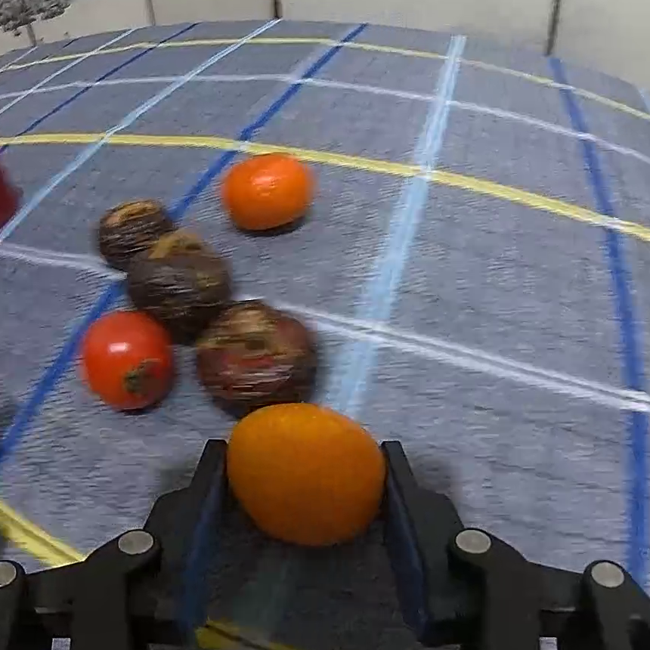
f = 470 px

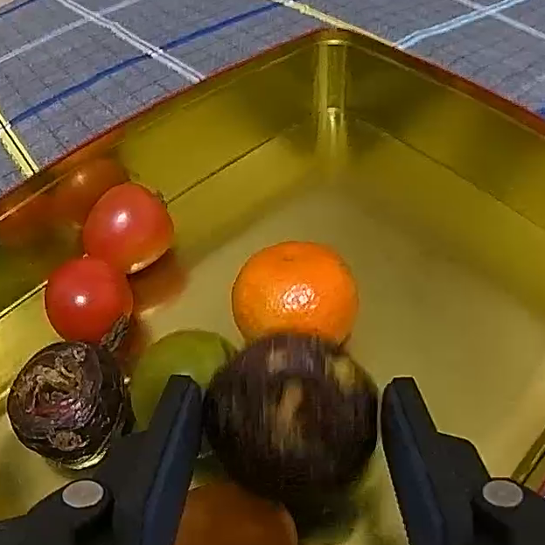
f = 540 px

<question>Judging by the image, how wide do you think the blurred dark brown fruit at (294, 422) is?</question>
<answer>3.8 cm</answer>
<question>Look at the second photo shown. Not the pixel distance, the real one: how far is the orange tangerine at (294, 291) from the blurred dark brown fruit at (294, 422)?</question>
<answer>6.0 cm</answer>
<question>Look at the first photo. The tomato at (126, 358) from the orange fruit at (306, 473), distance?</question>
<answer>6.6 cm</answer>
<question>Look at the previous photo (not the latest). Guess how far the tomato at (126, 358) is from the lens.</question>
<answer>12.9 cm</answer>
